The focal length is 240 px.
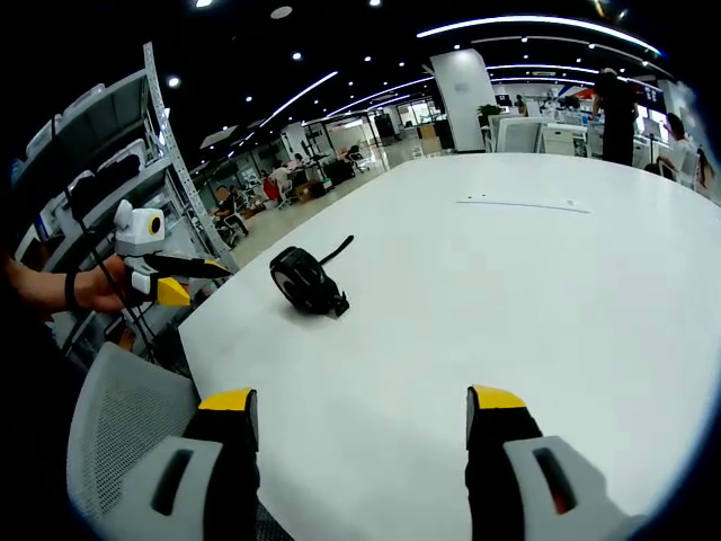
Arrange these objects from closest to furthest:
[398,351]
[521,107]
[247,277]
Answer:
[398,351]
[247,277]
[521,107]

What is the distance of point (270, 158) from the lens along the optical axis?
5.417 metres

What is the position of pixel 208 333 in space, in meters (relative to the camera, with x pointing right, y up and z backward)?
(-0.296, -0.105, -0.379)

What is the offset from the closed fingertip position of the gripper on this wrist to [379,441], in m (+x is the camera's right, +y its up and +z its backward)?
(0.008, -0.069, -0.034)

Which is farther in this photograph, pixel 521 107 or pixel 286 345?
pixel 521 107

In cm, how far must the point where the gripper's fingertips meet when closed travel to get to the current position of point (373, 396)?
8.4

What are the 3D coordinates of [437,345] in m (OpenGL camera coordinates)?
(0.072, -0.066, -0.219)

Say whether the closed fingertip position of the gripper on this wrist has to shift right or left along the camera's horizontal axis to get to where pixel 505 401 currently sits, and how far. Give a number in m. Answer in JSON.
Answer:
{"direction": "right", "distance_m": 0.080}

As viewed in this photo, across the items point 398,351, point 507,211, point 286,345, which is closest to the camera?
point 398,351

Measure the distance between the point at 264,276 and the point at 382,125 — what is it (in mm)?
6032

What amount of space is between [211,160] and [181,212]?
5.417 m

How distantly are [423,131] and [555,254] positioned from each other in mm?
5930

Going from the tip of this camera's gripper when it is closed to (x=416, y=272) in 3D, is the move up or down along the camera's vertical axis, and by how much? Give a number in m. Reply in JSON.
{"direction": "up", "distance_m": 0.070}

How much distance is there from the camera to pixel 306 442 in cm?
17.3

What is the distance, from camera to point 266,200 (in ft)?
17.239

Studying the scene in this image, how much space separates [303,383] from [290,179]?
5.313 metres

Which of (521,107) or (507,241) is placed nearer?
(507,241)

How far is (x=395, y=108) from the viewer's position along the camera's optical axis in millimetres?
4984

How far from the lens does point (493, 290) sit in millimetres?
248

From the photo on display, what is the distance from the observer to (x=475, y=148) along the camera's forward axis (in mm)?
4393

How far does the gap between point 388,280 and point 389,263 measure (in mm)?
42

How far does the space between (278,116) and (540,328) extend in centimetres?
670.1

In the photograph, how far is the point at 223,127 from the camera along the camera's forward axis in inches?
152.20

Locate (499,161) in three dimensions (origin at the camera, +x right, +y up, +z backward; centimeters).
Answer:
(48.0, 41.1, -67.2)

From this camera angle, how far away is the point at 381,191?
2.386 ft

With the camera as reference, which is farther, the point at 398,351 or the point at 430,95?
the point at 430,95

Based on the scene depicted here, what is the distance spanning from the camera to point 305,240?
573 millimetres
